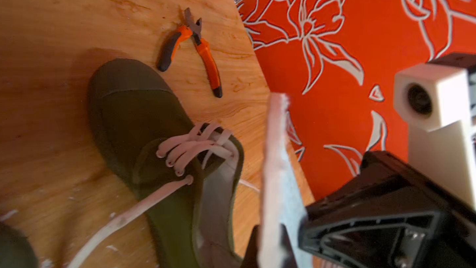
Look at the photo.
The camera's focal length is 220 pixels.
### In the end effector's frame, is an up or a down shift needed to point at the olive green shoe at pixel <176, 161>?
down

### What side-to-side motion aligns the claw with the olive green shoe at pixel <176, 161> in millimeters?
83mm left

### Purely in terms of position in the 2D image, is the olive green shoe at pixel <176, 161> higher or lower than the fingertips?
higher

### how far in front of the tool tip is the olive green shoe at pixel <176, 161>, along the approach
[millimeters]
97mm

